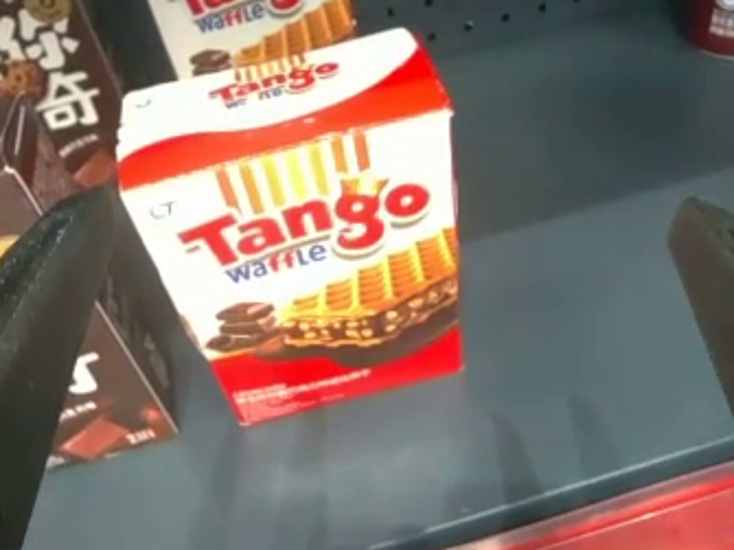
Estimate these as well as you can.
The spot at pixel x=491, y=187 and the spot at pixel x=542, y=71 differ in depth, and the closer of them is the spot at pixel x=491, y=187.
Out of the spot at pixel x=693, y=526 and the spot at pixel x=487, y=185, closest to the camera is the spot at pixel x=693, y=526.
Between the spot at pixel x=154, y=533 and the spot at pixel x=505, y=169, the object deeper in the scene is the spot at pixel x=505, y=169.
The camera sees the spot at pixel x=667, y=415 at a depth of 28.4 cm.
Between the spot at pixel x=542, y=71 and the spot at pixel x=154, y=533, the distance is 33.3 cm.
